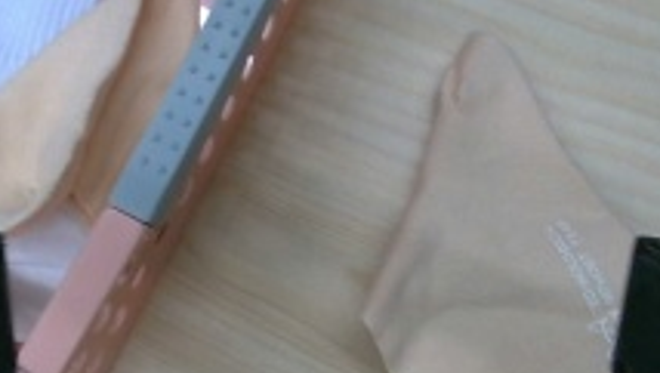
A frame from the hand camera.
- depth reading for the basket at pixel x=109, y=266 (inches): 5.6
- distance the peach sock at pixel x=38, y=134 to the basket at pixel x=109, y=266 (inches): 3.5
- camera range to the peach sock at pixel x=38, y=134 (inches): 8.2
